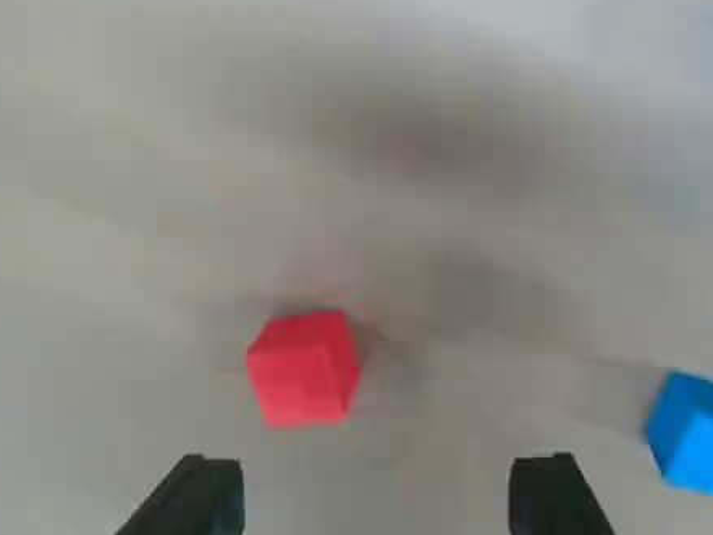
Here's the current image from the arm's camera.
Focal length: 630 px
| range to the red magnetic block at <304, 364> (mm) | 254 |
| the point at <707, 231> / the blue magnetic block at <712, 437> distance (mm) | 82 |
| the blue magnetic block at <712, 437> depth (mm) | 233 |
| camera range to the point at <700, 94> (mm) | 217 |
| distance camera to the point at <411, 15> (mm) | 226 |
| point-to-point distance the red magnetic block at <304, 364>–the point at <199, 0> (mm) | 144 |
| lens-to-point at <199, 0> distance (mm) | 238 |
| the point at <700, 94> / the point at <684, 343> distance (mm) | 104 |
